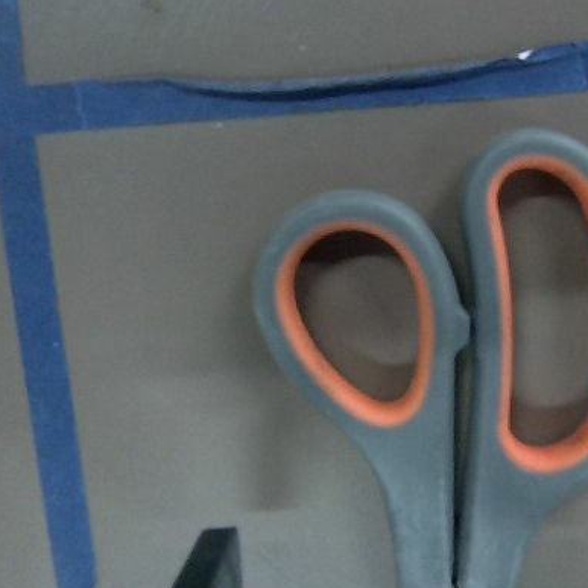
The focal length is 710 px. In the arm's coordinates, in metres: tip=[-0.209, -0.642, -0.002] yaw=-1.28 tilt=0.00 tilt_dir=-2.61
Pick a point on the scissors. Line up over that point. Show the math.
Scissors: pixel (435, 488)
Spot straight below the gripper: (437, 546)
Offset right in the picture ≈ -0.001 m
Offset up in the picture ≈ 0.018 m
Picture right, in the arm's axes = (cos(yaw), sin(yaw)) = (cos(-1.28), sin(-1.28)) = (0.287, -0.958)
Picture up, in the arm's axes = (-sin(yaw), cos(yaw)) = (0.958, 0.287)
Move = offset right × picture right + offset up × picture up = -0.001 × (0.287, -0.958) + 0.018 × (0.958, 0.287) = (0.017, 0.006) m
Goal = tip + move = (-0.209, -0.642) + (0.017, 0.006) = (-0.192, -0.636) m
Distance to move = √(0.017² + 0.006²) = 0.018 m
Lined up already (within 0.02 m)? 0.018 < 0.02, so yes
